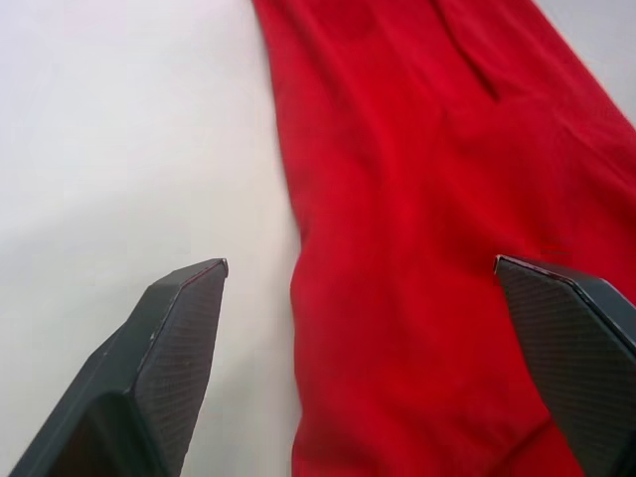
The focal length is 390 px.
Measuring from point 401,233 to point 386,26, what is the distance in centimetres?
14.7

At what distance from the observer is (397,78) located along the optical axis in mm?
220

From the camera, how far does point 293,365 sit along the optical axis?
4.91 inches

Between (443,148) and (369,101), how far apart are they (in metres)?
0.046

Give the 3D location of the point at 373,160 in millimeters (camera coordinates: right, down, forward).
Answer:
(26, -36, 185)

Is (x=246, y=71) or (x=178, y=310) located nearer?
(x=178, y=310)

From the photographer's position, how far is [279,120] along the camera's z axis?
19.2 cm

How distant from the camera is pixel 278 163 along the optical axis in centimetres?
17.6

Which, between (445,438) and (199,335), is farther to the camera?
(445,438)

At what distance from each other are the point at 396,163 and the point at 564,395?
13.4 centimetres

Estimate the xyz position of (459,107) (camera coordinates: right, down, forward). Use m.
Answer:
(0.079, -0.072, 0.218)

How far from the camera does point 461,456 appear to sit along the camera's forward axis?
0.118m

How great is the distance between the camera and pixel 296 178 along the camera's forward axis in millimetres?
173

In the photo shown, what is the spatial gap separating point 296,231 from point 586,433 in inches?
4.44

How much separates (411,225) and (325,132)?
62mm

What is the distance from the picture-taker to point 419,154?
0.196 meters

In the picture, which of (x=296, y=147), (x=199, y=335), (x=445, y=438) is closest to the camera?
(x=199, y=335)

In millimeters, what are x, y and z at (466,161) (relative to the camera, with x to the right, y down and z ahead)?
(75, -39, 198)

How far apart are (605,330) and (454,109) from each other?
0.178 meters

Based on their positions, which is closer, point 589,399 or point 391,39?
point 589,399

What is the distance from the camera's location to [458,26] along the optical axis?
0.810 feet

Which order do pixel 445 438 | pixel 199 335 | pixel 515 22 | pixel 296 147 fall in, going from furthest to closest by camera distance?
pixel 515 22 > pixel 296 147 > pixel 445 438 > pixel 199 335

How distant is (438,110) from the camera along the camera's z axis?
213mm
